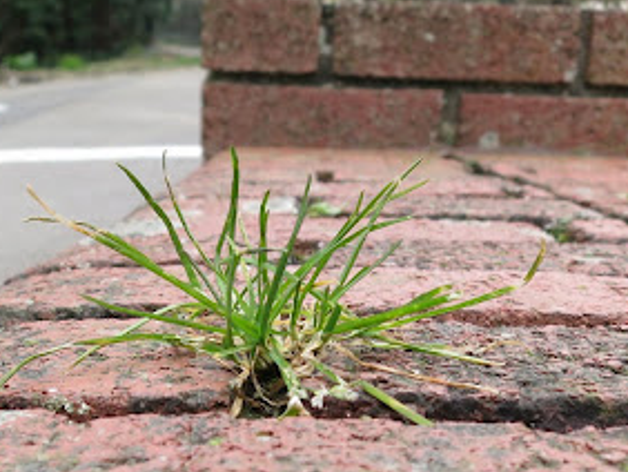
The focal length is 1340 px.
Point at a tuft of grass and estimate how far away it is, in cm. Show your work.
Location: (275, 303)
Edge pixels: (34, 219), (528, 281)
Span in the image = sqrt((528 - 34)**2 + (281 - 219)**2) = 498 px
Physical span ~ 9.8 cm
Depth = focal length * physical span / span in the image = 1340 * 9.8 / 498 = 26.4 cm
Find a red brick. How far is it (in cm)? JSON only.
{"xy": [497, 390], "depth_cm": 24.7}
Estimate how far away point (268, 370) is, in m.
0.260
